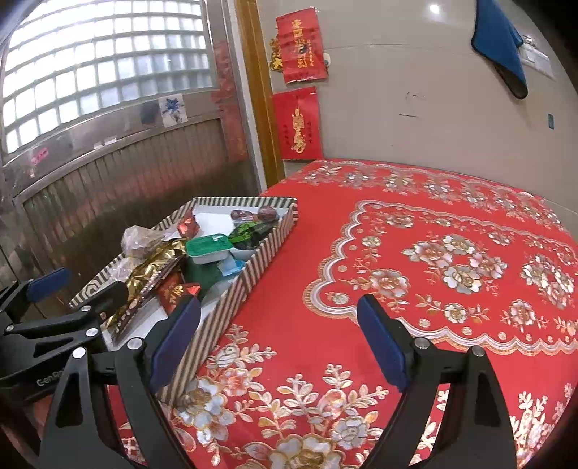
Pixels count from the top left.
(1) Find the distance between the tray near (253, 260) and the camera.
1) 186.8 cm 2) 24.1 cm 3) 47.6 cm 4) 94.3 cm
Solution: 2
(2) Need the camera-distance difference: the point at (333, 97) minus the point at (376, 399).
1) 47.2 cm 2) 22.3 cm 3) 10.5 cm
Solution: 1
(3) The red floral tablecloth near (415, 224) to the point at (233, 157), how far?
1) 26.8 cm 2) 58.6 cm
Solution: 2
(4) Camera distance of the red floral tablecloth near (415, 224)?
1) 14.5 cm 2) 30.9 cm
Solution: 2
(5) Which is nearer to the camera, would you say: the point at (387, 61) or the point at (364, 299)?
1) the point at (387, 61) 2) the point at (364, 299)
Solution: 2
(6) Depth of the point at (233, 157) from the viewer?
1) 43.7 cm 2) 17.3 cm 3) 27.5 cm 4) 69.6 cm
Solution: 4
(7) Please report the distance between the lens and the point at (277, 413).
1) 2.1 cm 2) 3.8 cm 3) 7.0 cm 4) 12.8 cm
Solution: 4
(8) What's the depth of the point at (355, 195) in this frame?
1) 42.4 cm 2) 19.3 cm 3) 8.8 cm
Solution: 1
